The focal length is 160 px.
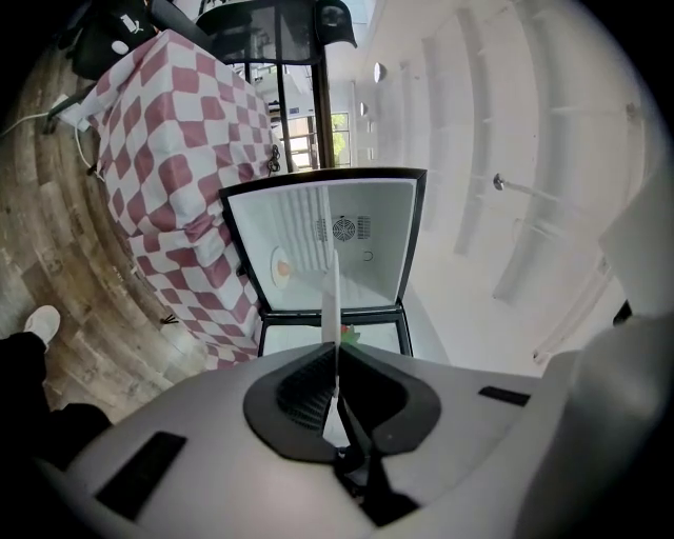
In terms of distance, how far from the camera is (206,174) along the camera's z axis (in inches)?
10.51

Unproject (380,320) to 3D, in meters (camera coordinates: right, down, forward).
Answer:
(0.128, 0.160, 0.451)

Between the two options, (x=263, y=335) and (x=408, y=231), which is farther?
(x=263, y=335)

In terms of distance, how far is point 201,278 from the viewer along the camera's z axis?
30.3 cm

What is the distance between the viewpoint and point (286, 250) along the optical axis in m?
0.601

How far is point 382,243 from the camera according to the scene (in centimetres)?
54.0

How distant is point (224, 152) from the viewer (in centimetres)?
31.1

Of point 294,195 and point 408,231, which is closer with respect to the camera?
point 408,231

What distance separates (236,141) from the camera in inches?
13.71

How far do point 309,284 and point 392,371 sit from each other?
0.545 meters

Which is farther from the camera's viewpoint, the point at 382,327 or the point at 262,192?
the point at 382,327

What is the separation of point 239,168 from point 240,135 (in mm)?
117

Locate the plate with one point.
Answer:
[332,300]

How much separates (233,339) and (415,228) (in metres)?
0.631

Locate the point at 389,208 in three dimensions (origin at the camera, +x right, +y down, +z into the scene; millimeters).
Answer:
(153, -173, 446)

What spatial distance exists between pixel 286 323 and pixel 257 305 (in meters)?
0.130

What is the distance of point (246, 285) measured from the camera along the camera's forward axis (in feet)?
1.448

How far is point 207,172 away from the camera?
0.883ft

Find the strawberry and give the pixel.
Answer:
(348, 336)
